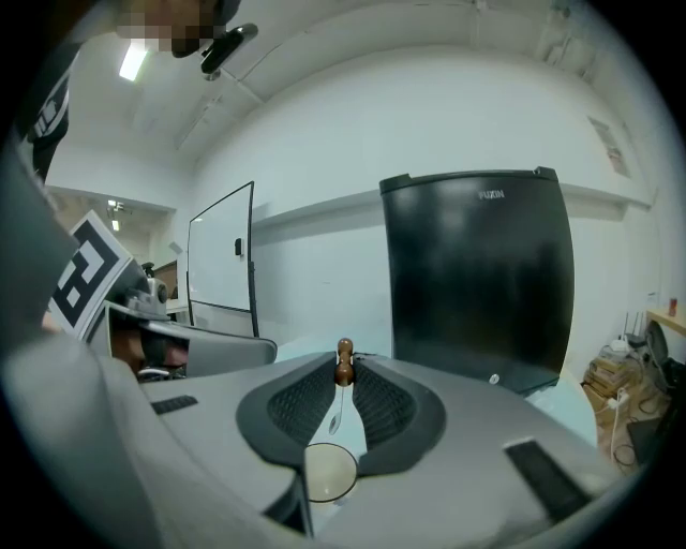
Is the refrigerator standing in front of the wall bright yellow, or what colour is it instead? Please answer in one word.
Black.
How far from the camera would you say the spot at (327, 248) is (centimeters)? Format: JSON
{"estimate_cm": 107.7}
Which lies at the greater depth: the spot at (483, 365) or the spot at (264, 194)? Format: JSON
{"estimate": "spot at (264, 194)"}
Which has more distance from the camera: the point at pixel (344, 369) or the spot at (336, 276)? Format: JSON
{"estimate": "spot at (336, 276)"}
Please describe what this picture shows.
A wide-angle view from a gripper shows its two jaws around a small brown object, with a compact refrigerator and white walls in the room beyond.
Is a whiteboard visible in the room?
Yes, on the left side.
